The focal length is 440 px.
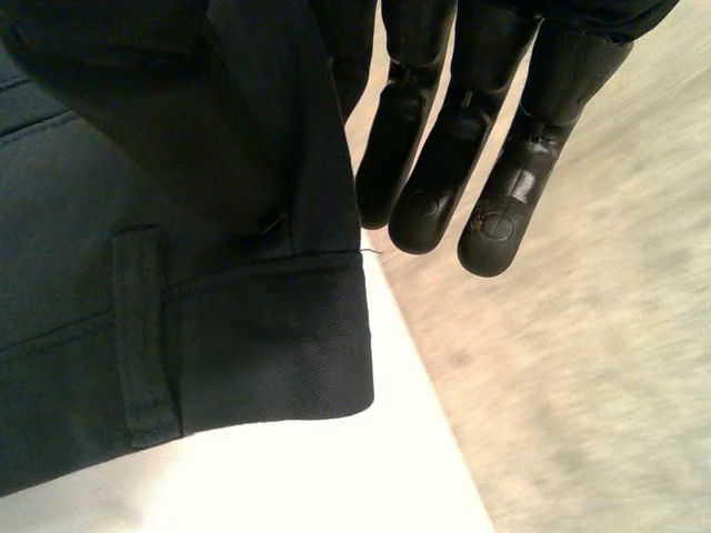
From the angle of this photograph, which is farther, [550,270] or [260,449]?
[550,270]

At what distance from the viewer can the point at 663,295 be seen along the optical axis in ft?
1.80

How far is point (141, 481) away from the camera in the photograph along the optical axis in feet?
1.08

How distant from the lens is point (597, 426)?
0.58 m

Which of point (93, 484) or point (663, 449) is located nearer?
point (93, 484)

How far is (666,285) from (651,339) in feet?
0.23

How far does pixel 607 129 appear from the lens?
1.945 feet

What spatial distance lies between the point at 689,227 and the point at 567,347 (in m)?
0.21

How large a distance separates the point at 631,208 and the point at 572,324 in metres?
0.17

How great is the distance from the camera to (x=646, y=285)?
560mm

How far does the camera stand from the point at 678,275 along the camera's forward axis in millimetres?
541

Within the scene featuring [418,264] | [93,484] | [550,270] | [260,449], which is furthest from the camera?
[418,264]

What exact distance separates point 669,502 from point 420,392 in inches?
13.28

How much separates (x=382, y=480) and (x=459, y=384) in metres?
0.23

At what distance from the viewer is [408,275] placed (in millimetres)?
764

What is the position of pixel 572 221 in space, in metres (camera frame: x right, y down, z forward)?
(0.312, -0.058, 0.614)

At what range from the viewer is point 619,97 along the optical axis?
58.6 cm

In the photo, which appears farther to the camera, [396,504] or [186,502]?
[396,504]

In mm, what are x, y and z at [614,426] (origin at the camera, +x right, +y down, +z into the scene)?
(348, 217, 573)

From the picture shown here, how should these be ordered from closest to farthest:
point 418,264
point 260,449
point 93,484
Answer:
point 93,484, point 260,449, point 418,264

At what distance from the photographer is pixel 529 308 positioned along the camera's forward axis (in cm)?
64.4

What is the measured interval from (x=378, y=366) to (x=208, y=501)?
0.32 metres

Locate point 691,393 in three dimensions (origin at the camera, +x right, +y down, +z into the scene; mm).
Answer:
(414, 160, 528)
